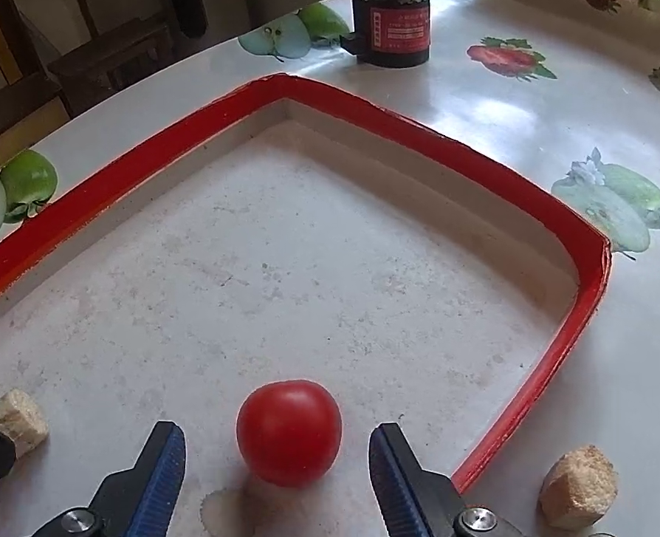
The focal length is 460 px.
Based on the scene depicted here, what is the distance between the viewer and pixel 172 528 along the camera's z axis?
0.125 metres

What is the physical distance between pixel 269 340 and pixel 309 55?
0.249 m

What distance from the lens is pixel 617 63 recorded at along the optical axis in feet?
1.103

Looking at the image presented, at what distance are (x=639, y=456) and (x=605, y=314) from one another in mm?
63

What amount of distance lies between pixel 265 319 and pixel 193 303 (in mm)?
32

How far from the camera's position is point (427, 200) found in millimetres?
214

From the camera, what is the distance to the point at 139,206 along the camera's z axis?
224 mm

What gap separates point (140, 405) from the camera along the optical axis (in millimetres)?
154

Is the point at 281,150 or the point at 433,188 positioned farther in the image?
the point at 281,150

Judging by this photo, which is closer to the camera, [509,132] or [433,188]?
[433,188]

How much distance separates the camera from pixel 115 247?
0.682ft

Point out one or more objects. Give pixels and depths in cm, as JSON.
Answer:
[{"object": "red tomato", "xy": [289, 433], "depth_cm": 12.1}, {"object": "black canister", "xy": [395, 16], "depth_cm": 28.2}]

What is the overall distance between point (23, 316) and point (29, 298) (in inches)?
0.46

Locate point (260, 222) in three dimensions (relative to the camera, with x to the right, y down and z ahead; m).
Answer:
(-0.032, -0.022, 0.210)

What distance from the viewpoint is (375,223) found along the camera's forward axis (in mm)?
206

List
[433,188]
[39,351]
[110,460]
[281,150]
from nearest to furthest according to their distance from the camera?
[110,460]
[39,351]
[433,188]
[281,150]

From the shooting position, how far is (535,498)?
128mm

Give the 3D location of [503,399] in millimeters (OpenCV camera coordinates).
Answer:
(63, 45, 150)
